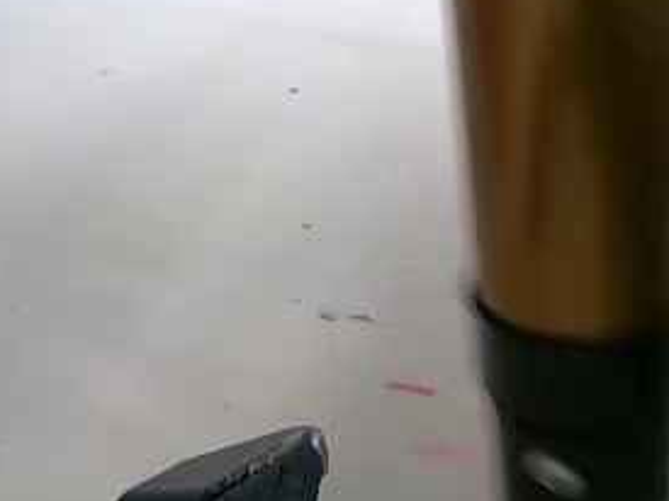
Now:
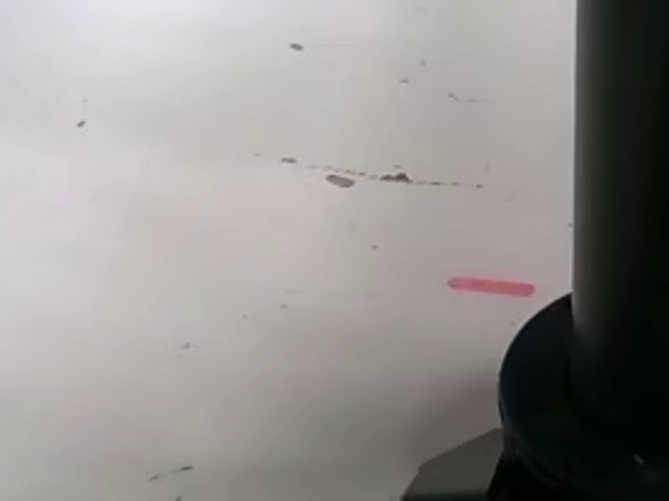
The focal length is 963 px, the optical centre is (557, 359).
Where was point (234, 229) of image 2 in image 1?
[256, 341]
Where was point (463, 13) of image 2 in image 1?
[417, 210]
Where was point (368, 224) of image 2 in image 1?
[338, 345]
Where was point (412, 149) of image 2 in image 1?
[372, 299]
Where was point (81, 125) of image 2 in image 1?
[162, 266]
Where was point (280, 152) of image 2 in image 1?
[288, 294]
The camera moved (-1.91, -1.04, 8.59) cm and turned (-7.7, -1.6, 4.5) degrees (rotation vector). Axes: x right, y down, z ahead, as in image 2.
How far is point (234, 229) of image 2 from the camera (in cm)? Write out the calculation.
Same point in image 1: (256, 341)
Lens distortion: small
With the camera's turn undone = (256, 341) rotated by (7.7, 1.6, -4.5) degrees = (277, 234)
Parallax in x = 277 − 234 = 43 px
Pixels from centre = 277 − 557 = -280 px
Depth = (focal length × move right − pixels from centre × move ahead) ÷ parallax = (963 × (-1.91) − (-280) × 8.59) ÷ 43 = (-1839.33 − (-2405.2)) ÷ 43 = 565.87 ÷ 43 = 13.2 cm
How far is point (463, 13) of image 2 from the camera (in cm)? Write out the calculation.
Same point in image 1: (417, 210)
Lens distortion: small
With the camera's turn undone = (417, 210) rotated by (7.7, 1.6, -4.5) degrees = (424, 86)
Parallax in y = 86 − 13 = 73 px
Pixels from centre = 86 − 359 = -273 px
Depth = (focal length × move down − pixels from centre × move ahead) ÷ parallax = (963 × (-1.04) − (-273) × 8.59) ÷ 73 = (-1001.52 − (-2345.07)) ÷ 73 = 1343.55 ÷ 73 = 18.4 cm
